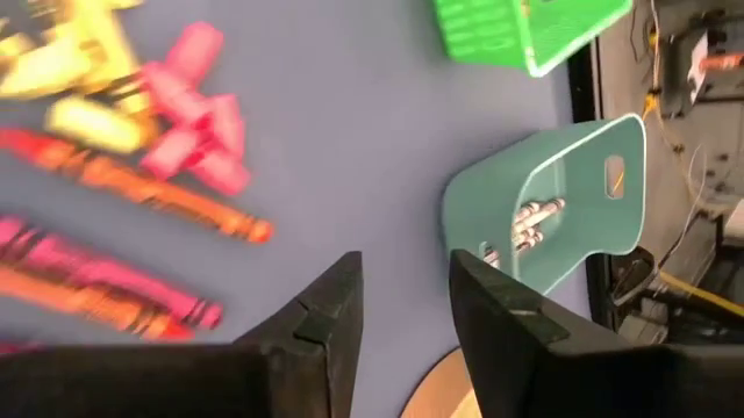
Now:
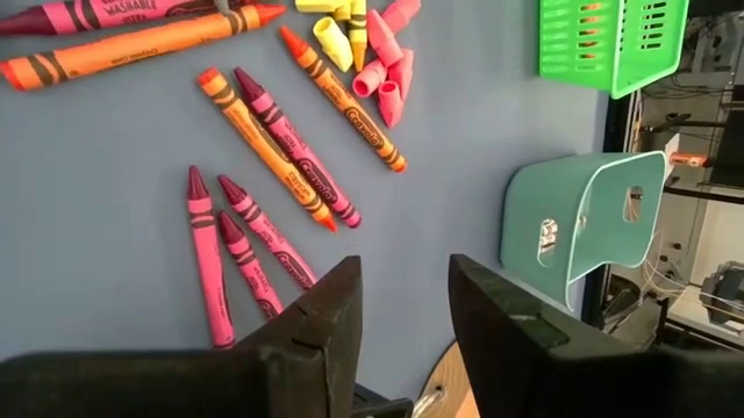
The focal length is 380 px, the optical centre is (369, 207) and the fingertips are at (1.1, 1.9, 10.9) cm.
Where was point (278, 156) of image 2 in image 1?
[58, 289]
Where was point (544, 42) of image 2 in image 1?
[443, 18]
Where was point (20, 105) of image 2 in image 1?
out of view
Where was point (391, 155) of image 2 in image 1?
[238, 229]
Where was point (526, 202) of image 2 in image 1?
[464, 214]
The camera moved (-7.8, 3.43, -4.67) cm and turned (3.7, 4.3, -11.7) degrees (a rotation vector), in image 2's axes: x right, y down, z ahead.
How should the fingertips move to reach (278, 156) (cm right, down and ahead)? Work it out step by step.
In image 1: (58, 289)
Lens distortion: small
With the camera's turn undone = (58, 289) rotated by (-3.7, -4.3, 11.7) degrees = (-11, 248)
Shift in x = -11 − 278 = -289 px
Pixels from centre = -11 − 369 = -380 px
Depth = (focal length × move right − pixels from centre × move ahead) ÷ shift = (380 × (-7.8) − (-380) × (-4.67)) ÷ (-289) = (-2964 − 1774.6) ÷ (-289) = -4738.6 ÷ (-289) = 16.4 cm
Right of the camera = (x − centre x) × depth ÷ focal length = (278 − 369) × 16.4 ÷ 380 = -3.9 cm
Down from the camera = (y − centre y) × depth ÷ focal length = (156 − 207) × 16.4 ÷ 380 = -2.2 cm
Offset = (right, down, depth) − fingertips = (-3.9, -2.2, 16.4) − (1.1, 1.9, 10.9) = (-5.0, -4.1, 5.5) cm
If I closed now, would that point be between the fingertips? no
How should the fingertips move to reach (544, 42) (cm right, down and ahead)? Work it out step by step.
In image 1: (443, 18)
Lens distortion: small
With the camera's turn undone = (443, 18) rotated by (-3.7, -4.3, 11.7) degrees = (445, 65)
Shift in x = 445 − 544 = -99 px
Pixels from centre = 445 − 369 = 76 px
Depth = (focal length × move right − pixels from centre × move ahead) ÷ shift = (380 × (-7.8) − 76 × (-4.67)) ÷ (-99) = (-2964 − (-354.92)) ÷ (-99) = -2609.08 ÷ (-99) = 26.4 cm
Right of the camera ≈ 12.3 cm
Down from the camera ≈ -11.6 cm
Offset = (right, down, depth) − fingertips = (12.3, -11.6, 26.4) − (1.1, 1.9, 10.9) = (11.2, -13.5, 15.5) cm
If I closed now, would that point be between the fingertips? no
